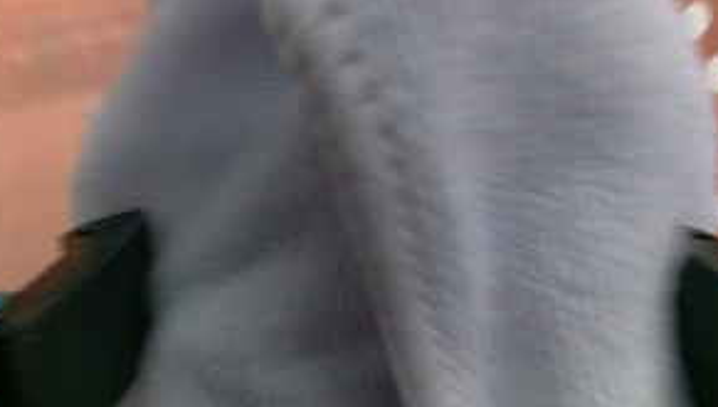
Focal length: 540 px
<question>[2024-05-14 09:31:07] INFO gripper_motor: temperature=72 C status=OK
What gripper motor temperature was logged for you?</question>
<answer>The logged gripper motor temperature was 72 C.</answer>
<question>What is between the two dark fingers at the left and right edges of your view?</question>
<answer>A grey piece of fabric is between the two dark fingers.</answer>
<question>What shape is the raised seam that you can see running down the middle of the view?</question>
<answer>A long, slightly curved strip</answer>
<question>The towel at 398,238 is less than 39 mm from camera, true?</question>
<answer>nope</answer>
<question>Would the surface at 169,43 be more than 200 mm from the camera in this shot?</question>
<answer>nope</answer>
<question>Let me know the depth of the surface at 504,366.</question>
<answer>78 mm</answer>
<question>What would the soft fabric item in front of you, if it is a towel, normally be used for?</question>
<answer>It would normally be used for drying or wiping things.</answer>
